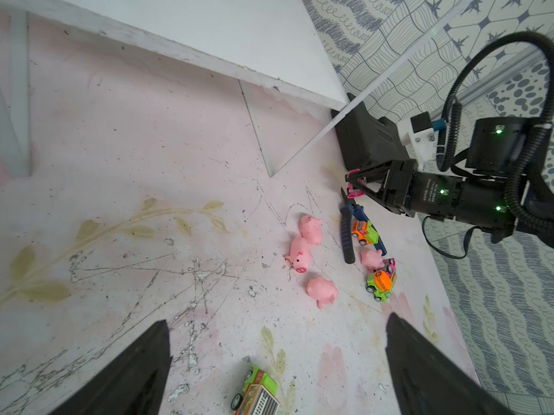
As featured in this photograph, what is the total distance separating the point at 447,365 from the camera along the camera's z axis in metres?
0.069

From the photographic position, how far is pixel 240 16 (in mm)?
200

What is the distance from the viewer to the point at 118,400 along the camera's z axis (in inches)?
2.73

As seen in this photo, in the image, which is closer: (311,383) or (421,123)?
(311,383)

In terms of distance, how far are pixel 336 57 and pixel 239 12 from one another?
412 millimetres

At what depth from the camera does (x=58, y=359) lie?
17.8 centimetres

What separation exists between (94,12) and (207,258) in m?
0.215

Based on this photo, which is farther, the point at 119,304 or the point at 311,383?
the point at 311,383

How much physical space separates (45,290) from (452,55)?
842mm

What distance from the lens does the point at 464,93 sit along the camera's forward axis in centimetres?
67.6

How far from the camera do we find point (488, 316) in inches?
23.28

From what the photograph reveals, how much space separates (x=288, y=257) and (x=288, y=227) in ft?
0.157

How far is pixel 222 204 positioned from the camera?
0.311m

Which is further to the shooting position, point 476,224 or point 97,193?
point 476,224

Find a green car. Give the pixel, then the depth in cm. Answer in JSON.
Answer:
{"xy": [380, 284], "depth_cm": 40.1}

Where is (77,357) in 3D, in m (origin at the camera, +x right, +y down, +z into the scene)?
(-0.154, 0.109, 0.184)

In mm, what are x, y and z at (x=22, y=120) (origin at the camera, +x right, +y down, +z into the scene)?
(-239, -77, 220)

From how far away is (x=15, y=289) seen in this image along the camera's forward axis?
17.9 centimetres

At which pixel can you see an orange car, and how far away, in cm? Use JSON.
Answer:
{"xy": [364, 231], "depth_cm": 44.2}
